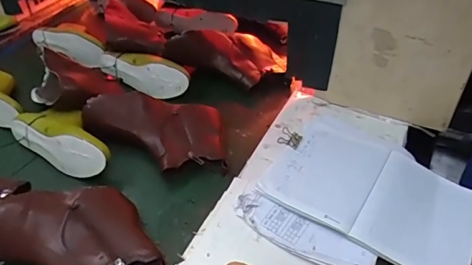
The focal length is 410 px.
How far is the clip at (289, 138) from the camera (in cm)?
71.7
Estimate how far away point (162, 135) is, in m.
0.724
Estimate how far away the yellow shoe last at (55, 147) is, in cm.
74.6
